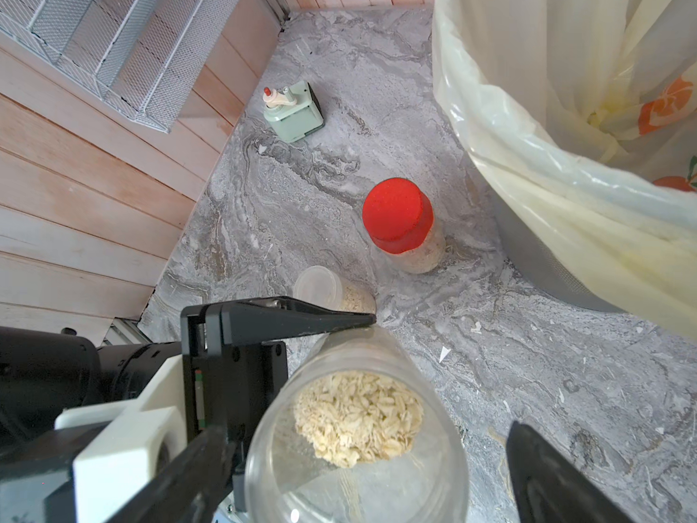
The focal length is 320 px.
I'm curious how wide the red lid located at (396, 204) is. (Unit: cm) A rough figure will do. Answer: 7 cm
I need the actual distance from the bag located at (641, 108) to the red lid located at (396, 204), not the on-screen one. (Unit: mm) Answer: 258 mm
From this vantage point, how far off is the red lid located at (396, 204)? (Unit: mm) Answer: 315 mm
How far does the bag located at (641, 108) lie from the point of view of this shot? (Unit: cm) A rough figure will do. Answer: 31 cm
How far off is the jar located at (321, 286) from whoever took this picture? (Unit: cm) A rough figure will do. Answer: 34 cm
